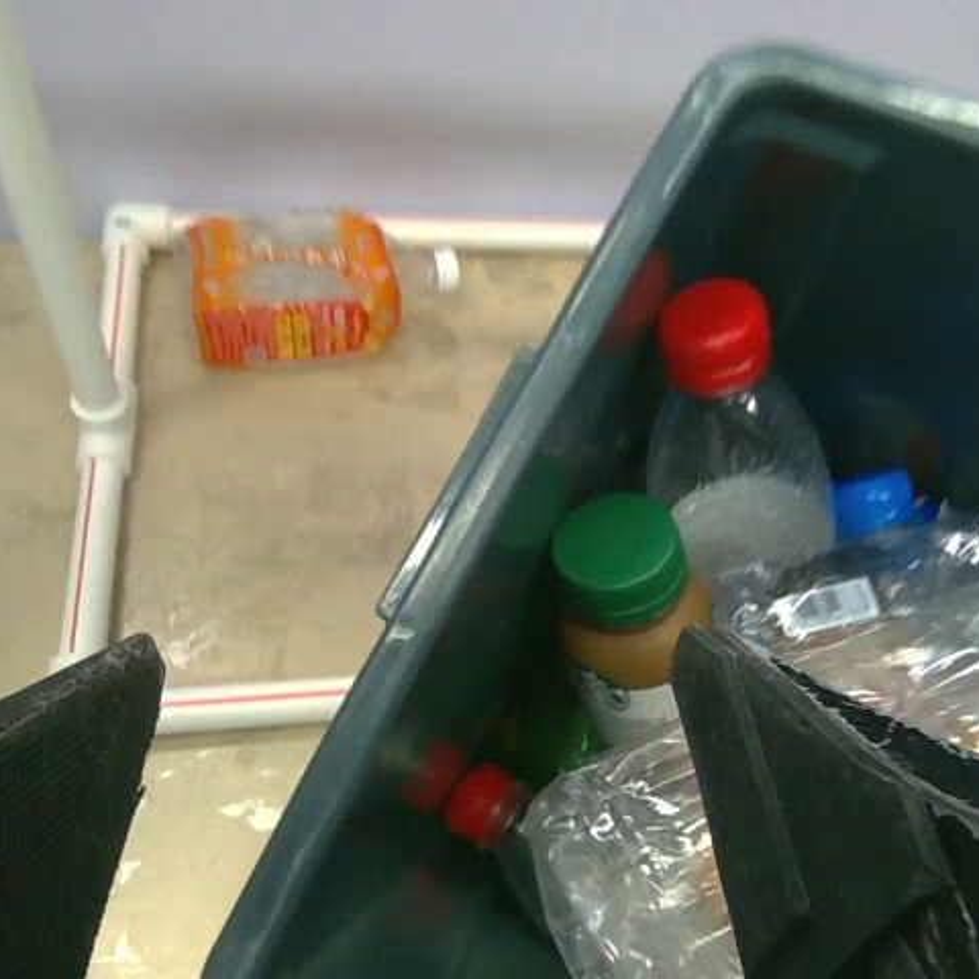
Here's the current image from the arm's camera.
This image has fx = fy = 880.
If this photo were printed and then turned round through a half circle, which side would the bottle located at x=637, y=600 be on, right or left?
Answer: left
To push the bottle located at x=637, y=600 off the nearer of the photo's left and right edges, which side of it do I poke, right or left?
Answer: left
